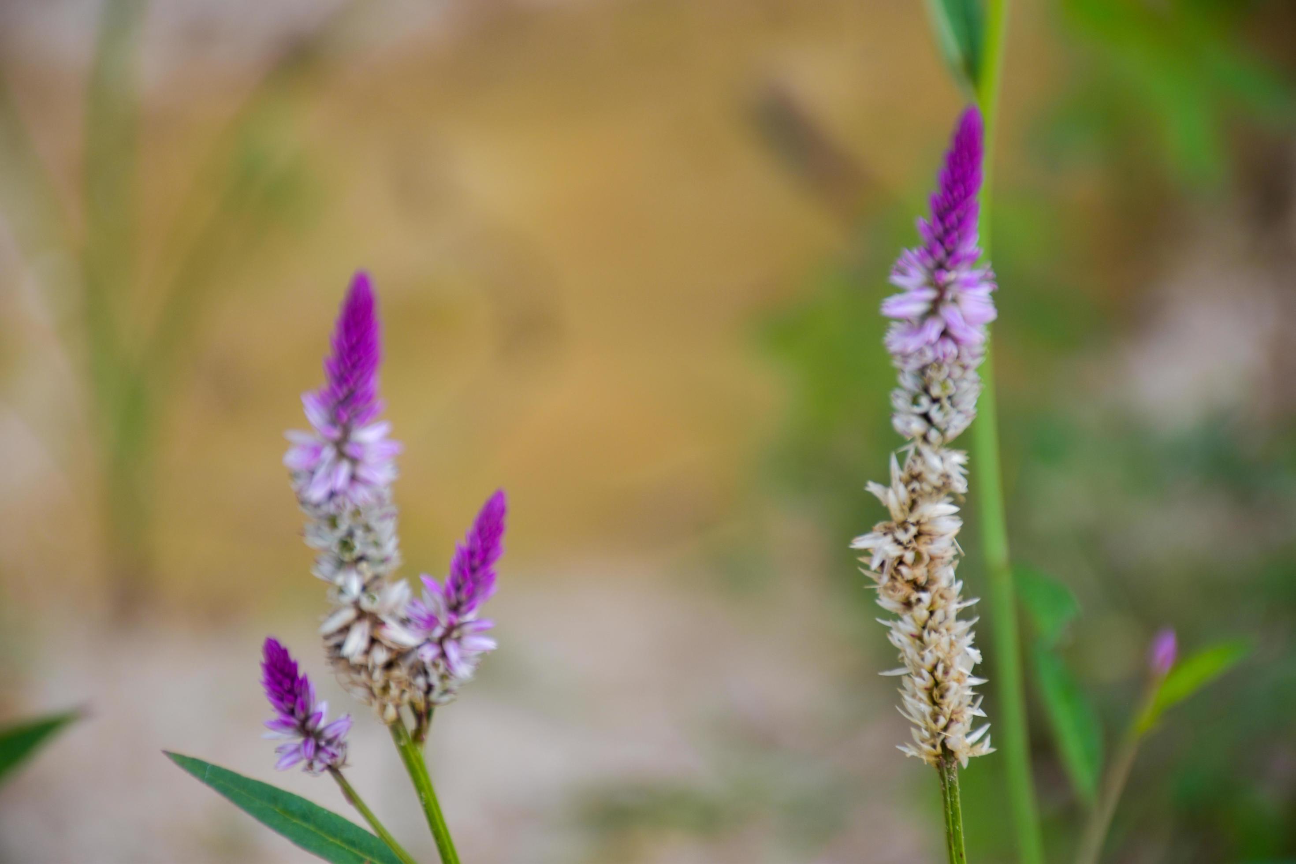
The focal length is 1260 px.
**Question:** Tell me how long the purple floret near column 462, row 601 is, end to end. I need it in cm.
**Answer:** Somewhere around 2.8 cm.

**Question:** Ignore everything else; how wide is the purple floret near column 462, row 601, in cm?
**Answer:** 1.0 cm, roughly.

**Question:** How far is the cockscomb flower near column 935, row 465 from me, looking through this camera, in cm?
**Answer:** Depth: 15.8 cm.

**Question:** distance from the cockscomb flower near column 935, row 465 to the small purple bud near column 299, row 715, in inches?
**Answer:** About 3.5 in.

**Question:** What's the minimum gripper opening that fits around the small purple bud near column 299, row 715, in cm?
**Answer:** It's about 0.9 cm across.

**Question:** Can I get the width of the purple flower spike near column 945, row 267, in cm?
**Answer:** Something like 1.2 cm.

